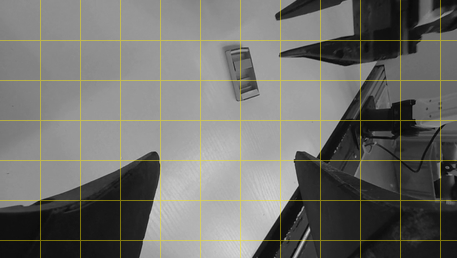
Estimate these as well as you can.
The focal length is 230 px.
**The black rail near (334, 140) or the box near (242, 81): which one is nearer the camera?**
the box

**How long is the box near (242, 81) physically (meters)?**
0.069 m

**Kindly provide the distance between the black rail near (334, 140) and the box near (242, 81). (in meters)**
0.331 m

